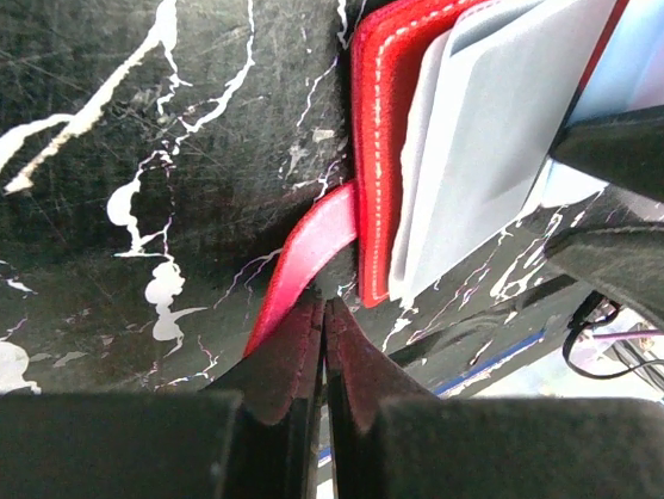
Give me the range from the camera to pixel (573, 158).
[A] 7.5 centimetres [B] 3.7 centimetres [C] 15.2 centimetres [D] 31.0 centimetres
C

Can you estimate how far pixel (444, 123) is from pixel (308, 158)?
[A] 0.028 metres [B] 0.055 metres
A

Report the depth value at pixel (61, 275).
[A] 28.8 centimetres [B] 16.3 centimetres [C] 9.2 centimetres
C

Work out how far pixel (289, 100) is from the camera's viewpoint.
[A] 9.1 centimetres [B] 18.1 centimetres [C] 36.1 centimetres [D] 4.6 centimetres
A

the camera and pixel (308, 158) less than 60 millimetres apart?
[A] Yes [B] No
B

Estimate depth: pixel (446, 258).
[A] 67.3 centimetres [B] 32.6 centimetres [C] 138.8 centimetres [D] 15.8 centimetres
D

